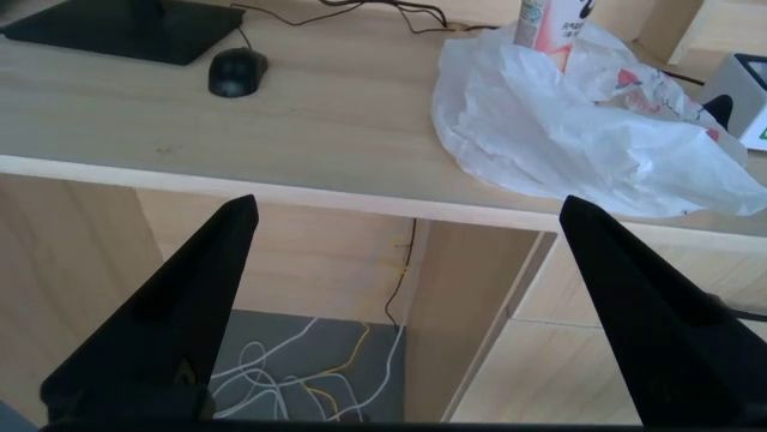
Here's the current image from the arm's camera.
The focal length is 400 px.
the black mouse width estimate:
2.2 inches
